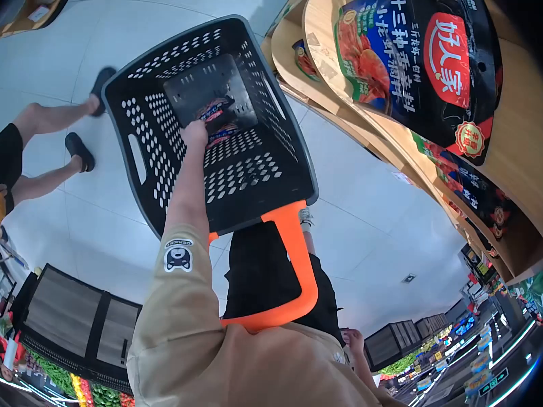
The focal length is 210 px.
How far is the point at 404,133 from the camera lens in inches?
13.97

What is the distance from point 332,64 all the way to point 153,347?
428mm

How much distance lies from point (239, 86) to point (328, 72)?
0.594 meters

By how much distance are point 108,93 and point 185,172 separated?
300 millimetres

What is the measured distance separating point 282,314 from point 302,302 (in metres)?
0.037

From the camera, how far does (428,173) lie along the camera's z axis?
42.6cm

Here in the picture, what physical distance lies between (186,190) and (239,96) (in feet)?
2.063

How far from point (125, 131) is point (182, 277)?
1.339 ft

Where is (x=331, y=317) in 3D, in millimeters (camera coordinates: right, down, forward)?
(189, 343, 547)

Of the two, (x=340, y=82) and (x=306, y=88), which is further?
(x=306, y=88)

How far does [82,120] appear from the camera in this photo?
27.57 inches

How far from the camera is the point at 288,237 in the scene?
397 mm

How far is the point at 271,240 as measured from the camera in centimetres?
45.6

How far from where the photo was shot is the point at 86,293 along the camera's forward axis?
1.464 m

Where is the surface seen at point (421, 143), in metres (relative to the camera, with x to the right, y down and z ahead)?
(0.323, -0.130, 0.346)

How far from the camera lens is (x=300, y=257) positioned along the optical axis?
36.2cm

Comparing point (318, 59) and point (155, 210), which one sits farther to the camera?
point (155, 210)

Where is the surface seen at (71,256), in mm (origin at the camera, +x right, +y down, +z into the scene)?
(-1916, 495, 1257)

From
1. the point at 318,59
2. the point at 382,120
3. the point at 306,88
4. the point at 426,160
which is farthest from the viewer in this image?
the point at 306,88

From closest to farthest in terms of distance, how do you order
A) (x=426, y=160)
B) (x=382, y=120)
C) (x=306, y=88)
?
(x=382, y=120), (x=426, y=160), (x=306, y=88)

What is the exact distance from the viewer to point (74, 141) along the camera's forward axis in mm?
724

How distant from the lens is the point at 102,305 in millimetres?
1317
